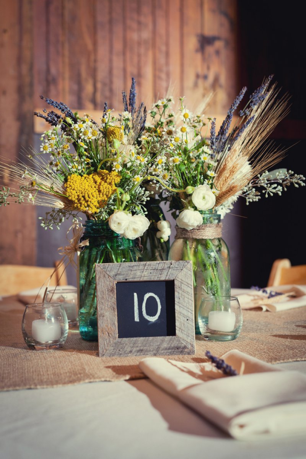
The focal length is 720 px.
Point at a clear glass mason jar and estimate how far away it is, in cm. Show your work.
Pixel: (204, 263)
Edges: (200, 333), (201, 212)
Apparent size = sqrt((201 - 200)**2 + (333 - 212)**2) = 121 px
Real size ~ 17.1 cm
Distance from the camera = focal length * real size / apparent size = 720 * 17.1 / 121 = 101.8 cm
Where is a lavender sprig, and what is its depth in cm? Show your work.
Pixel: (227, 122)
Edges: (216, 152), (244, 86)
Apparent size = sqrt((244 - 216)**2 + (152 - 86)**2) = 72 px
Real size ~ 10.1 cm
Distance from the camera = focal length * real size / apparent size = 720 * 10.1 / 72 = 101.0 cm
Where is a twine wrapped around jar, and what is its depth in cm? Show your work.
Pixel: (200, 231)
Edges: (175, 235), (221, 230)
Apparent size = sqrt((221 - 175)**2 + (235 - 230)**2) = 46 px
Real size ~ 6.6 cm
Distance from the camera = focal length * real size / apparent size = 720 * 6.6 / 46 = 103.3 cm
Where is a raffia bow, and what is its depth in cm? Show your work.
Pixel: (67, 254)
Edges: (43, 302), (82, 227)
Apparent size = sqrt((82 - 43)**2 + (302 - 227)**2) = 85 px
Real size ~ 12.2 cm
Distance from the camera = focal length * real size / apparent size = 720 * 12.2 / 85 = 103.3 cm
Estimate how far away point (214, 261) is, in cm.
101.5
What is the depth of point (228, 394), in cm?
74.6
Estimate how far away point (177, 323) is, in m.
0.93
